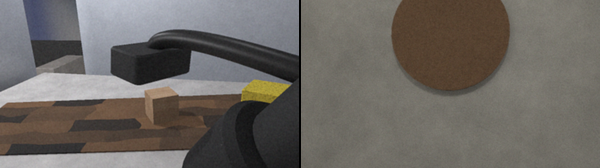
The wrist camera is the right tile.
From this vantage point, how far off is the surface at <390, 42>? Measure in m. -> 0.182 meters
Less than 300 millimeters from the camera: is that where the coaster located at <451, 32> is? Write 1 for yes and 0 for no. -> 1
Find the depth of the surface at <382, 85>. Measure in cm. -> 17.9 centimeters
